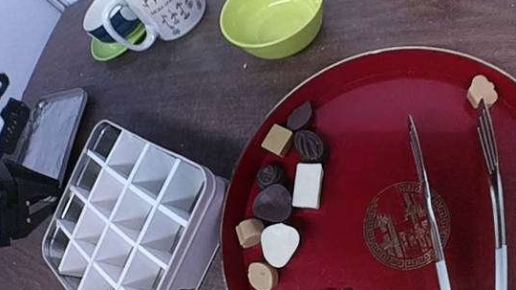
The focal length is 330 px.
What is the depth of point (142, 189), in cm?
29.3
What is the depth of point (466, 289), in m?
0.188
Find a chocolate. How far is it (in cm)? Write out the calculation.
Pixel: (271, 207)
Edge pixels: (272, 185), (272, 221)
Size in pixels = 221 - 185 = 36 px
True size ~ 3.0 cm
Distance from the camera = focal length * true size / size in pixels = 330 * 3.0 / 36 = 27.5 cm
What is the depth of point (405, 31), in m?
0.301
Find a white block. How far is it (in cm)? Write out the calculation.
Pixel: (308, 180)
Edge pixels: (305, 207), (310, 163)
Size in pixels = sqrt((310 - 305)**2 + (207 - 163)**2) = 44 px
True size ~ 3.6 cm
Distance from the camera = focal length * true size / size in pixels = 330 * 3.6 / 44 = 27.0 cm
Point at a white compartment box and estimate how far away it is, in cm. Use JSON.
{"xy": [134, 231], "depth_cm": 28.4}
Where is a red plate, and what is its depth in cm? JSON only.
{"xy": [365, 242], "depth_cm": 23.6}
